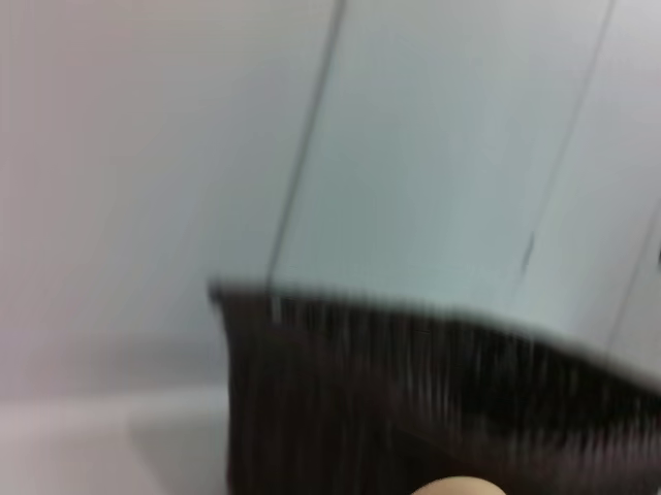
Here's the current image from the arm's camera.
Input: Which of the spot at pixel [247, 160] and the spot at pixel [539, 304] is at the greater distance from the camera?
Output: the spot at pixel [539, 304]
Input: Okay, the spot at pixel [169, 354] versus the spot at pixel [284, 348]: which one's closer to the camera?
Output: the spot at pixel [284, 348]
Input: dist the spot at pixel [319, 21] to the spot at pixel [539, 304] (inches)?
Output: 18.1 inches
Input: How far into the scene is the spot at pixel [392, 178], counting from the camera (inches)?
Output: 20.5 inches
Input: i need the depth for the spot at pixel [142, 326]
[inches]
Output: 16.6 inches
